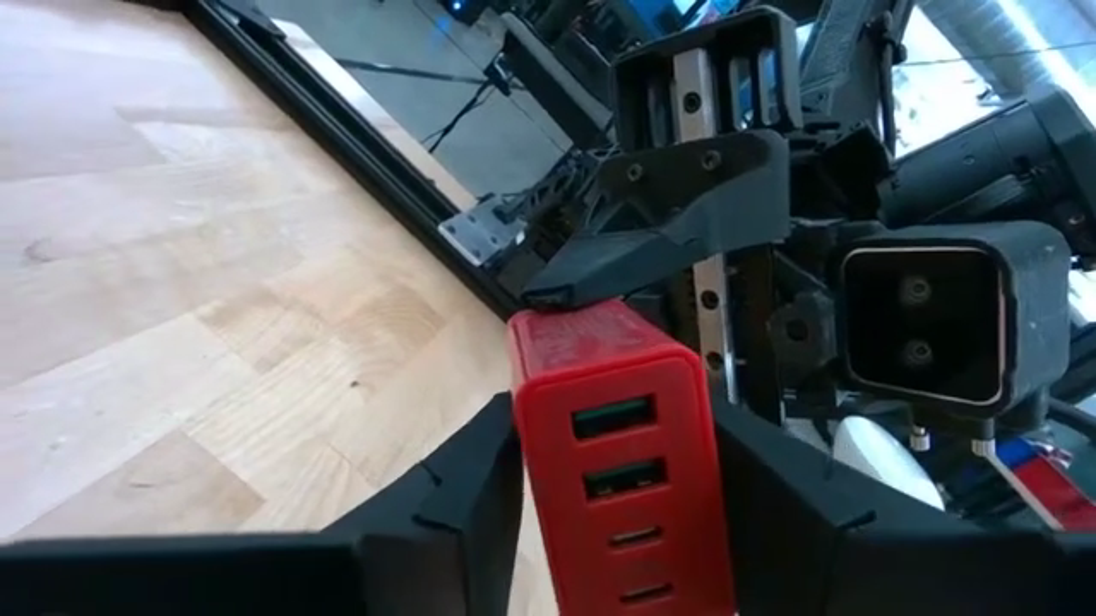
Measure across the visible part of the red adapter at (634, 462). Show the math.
Actual size ≈ 2.7 cm
Opposite edges: (529, 477), (716, 451)
Apparent size = √((716 - 529)² + (477 - 451)²) = 189 px
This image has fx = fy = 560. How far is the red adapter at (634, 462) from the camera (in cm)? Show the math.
Distance = focal length · actual size / apparent size = 560 · 2.7 / 189 = 8.0 cm
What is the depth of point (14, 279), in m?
0.23
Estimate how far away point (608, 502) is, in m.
0.08
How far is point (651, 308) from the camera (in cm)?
18.6
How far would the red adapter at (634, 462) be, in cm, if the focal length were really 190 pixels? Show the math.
Distance = focal length · actual size / apparent size = 190 · 2.7 / 189 = 2.7 cm
